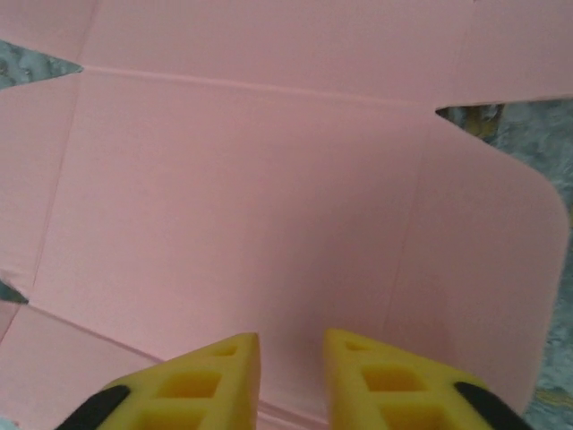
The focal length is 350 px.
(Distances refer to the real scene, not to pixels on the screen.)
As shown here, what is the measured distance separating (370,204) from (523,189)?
44 mm

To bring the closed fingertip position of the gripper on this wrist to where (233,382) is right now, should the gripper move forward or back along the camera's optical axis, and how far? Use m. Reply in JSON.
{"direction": "back", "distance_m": 0.028}

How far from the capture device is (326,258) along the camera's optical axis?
0.377 feet

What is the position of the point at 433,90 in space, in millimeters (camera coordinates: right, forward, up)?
(47, 111, 40)

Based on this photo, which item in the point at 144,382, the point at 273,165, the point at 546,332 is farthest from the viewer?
the point at 273,165

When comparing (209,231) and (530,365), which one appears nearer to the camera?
(530,365)

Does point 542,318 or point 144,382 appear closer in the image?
point 144,382

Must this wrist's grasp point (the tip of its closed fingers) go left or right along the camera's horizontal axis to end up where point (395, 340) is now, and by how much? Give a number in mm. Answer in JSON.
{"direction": "right", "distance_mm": 32}

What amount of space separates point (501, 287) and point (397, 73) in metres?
0.074

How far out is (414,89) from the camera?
0.369ft

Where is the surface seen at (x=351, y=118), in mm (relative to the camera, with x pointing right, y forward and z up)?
(21, 117, 32)

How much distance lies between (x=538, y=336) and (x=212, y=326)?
0.100 metres

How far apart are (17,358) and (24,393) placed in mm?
15

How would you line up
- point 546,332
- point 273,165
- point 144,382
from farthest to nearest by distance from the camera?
point 273,165 → point 546,332 → point 144,382

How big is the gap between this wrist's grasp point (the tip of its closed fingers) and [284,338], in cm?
2.3

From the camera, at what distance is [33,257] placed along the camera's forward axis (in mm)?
149

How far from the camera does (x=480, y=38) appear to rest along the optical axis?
108 mm

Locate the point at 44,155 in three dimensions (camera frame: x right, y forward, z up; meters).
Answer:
(-0.108, 0.154, 0.027)

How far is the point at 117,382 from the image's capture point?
6.7 cm

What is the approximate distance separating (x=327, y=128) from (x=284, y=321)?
67 millimetres

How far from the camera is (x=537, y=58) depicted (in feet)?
0.339

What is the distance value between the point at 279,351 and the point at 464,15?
124 millimetres

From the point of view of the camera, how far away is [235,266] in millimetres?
123

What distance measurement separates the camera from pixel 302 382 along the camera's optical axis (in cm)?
11.3

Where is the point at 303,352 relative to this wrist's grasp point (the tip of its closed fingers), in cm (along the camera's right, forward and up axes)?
(0.4, 2.0, -0.9)

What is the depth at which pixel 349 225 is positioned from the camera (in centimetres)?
11.4
